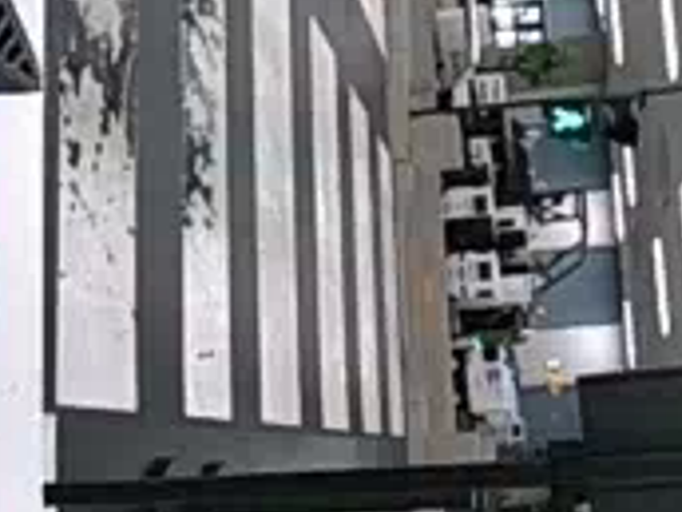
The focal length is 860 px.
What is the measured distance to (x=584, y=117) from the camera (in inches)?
274.36

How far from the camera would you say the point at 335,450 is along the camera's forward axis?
4.359m

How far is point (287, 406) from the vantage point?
3.683 meters

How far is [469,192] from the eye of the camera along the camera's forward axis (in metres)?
9.522

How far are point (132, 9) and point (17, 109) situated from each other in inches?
81.81

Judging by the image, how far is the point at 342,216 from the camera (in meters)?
5.045

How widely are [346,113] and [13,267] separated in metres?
4.858

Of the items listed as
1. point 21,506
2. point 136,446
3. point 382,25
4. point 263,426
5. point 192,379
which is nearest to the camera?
point 21,506

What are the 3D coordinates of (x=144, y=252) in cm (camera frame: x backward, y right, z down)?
(-249.9, -56.3, -0.8)

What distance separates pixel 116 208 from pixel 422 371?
4.922m

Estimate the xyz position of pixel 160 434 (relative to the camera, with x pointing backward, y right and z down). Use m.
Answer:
(-2.469, -0.522, 0.518)

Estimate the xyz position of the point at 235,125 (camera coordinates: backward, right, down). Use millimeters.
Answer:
(-3378, -402, -498)

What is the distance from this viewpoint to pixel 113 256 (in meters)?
2.320

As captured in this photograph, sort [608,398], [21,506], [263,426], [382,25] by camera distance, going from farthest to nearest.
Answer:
[382,25]
[263,426]
[608,398]
[21,506]

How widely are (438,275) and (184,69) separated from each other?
479.0cm

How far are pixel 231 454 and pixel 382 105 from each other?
4201 millimetres

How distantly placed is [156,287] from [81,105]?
583 mm

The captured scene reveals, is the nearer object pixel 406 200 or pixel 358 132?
pixel 358 132

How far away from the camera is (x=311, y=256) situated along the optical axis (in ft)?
13.925

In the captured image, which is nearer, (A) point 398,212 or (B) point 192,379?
(B) point 192,379

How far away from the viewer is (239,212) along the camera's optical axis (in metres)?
3.315

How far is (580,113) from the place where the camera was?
7028 millimetres
